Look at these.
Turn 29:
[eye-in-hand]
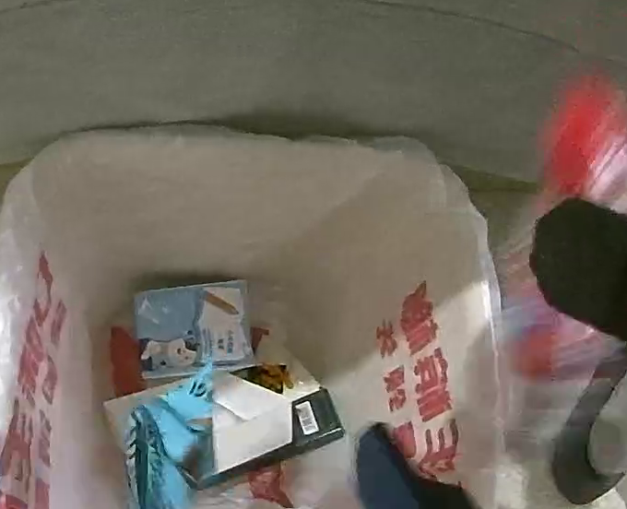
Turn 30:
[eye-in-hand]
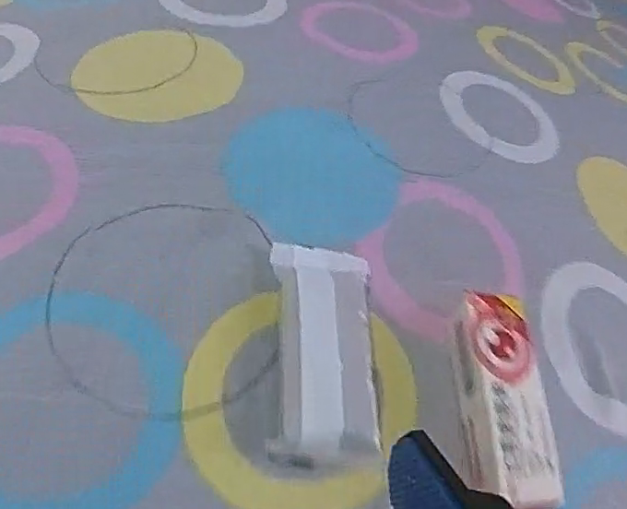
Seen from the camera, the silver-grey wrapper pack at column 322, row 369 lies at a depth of 223 millimetres.
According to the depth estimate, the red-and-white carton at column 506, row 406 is 222 millimetres from the camera.
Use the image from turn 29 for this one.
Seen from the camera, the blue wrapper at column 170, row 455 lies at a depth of 354 millimetres.
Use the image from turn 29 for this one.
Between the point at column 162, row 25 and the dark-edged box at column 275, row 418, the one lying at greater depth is the dark-edged box at column 275, row 418.
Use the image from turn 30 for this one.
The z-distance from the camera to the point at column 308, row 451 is 205 millimetres.
